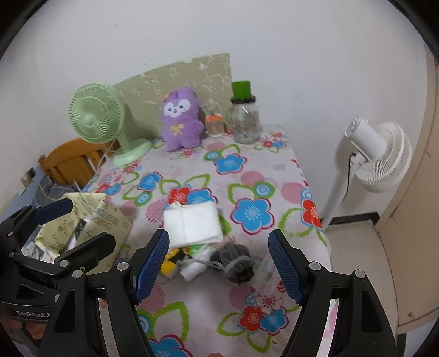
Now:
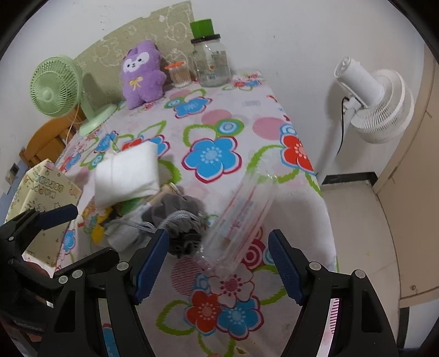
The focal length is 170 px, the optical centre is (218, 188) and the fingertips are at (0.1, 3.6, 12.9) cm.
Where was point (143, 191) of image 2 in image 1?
[210, 239]
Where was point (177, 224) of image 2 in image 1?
[242, 264]
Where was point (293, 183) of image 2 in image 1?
[308, 237]
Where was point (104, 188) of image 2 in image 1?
[177, 234]
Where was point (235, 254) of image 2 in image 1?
[274, 283]
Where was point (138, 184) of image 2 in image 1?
[208, 236]
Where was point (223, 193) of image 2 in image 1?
[263, 242]
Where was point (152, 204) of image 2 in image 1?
[217, 249]
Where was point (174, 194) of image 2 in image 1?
[232, 243]
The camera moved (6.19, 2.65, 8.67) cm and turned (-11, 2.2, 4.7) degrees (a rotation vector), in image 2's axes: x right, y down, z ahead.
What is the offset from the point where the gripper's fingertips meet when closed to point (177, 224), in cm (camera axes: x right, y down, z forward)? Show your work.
Match in image 1: (242, 264)
Lens distortion: small
With the camera's turn undone = (242, 264) rotated by (11, -2.2, -4.7) degrees = (239, 226)
Parallax in x = 239 - 177 = 62 px
Pixels from centre = 239 - 218 = 21 px
Depth = (focal length * move right - pixels from centre * move ahead) / parallax = (170 * 6.19 - 21 * 8.67) / 62 = (1052.3 - 182.07) / 62 = 870.23 / 62 = 14.0 cm
Right of the camera ≈ -3.5 cm
Down from the camera ≈ 3.1 cm
Offset = (right, down, depth) - fingertips = (-3.5, 3.1, 14.0) - (0.1, 3.6, 12.9) = (-3.6, -0.5, 1.1) cm
If I closed now, would that point be between the fingertips? maybe
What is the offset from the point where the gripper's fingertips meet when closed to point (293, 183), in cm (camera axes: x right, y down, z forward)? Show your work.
Match in image 1: (308, 237)
Lens distortion: too large to triangulate
Depth by eye ≈ 17.5 cm
Right of the camera ≈ 8.3 cm
Down from the camera ≈ -0.5 cm
Offset = (right, down, depth) - fingertips = (8.3, -0.5, 17.5) - (0.1, 3.6, 12.9) = (8.2, -4.1, 4.6) cm
If I closed now, would that point be between the fingertips? no
